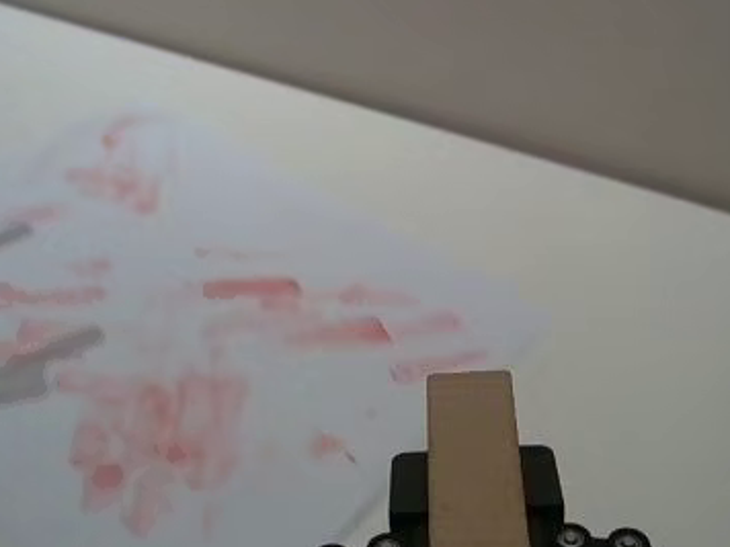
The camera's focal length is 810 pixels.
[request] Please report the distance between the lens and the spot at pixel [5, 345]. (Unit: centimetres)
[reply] 34.8
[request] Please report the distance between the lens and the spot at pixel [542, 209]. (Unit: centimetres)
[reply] 41.3
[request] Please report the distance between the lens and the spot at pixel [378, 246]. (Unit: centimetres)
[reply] 39.5
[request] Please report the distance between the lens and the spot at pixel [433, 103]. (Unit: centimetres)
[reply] 47.9
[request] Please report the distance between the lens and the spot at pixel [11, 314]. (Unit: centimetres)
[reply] 36.2
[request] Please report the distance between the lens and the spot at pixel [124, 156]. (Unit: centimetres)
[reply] 45.1
